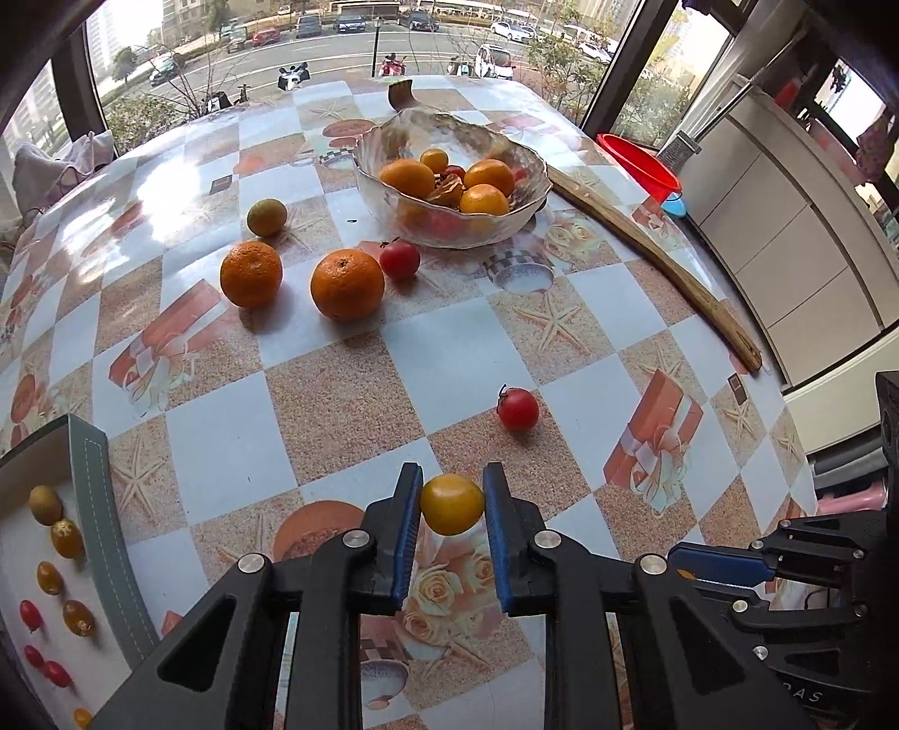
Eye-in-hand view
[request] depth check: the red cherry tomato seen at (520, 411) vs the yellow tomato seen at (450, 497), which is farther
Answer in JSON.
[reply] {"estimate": "red cherry tomato"}
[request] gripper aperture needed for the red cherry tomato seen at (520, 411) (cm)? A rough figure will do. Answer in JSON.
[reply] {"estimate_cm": 2}
